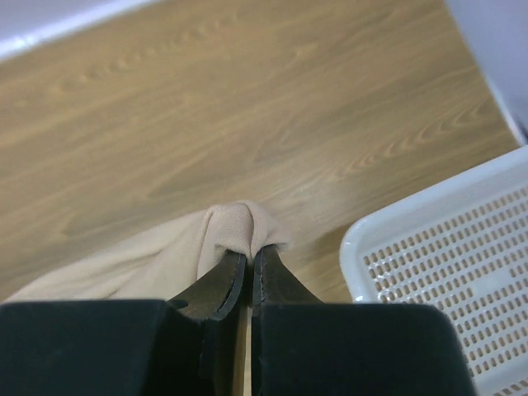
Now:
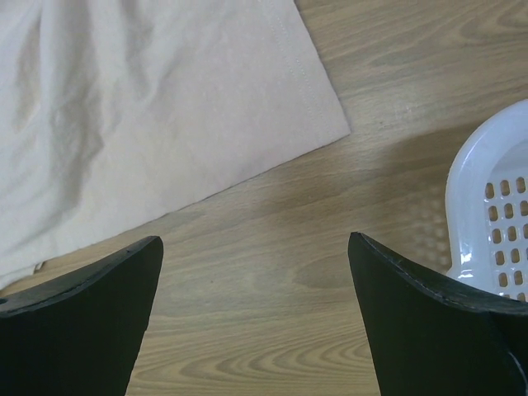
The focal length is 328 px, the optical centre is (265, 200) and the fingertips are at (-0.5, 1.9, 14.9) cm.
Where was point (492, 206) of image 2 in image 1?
[370, 269]
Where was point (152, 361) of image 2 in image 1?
out of view
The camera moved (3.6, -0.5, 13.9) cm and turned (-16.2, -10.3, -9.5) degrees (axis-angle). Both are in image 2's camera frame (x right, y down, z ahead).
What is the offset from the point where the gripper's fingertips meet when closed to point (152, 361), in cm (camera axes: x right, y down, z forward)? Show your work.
Same point in image 1: out of view, so can't triangulate
Depth ≈ 28.9 cm
Right of the camera ≈ -10.1 cm
Down from the camera ≈ 14.4 cm
Offset = (right, down, depth) - fingertips = (-10.1, 14.4, 28.9) - (-0.5, 1.9, 14.9) = (-9.6, 12.5, 14.0) cm
If I closed now, would that point be between the fingertips? no
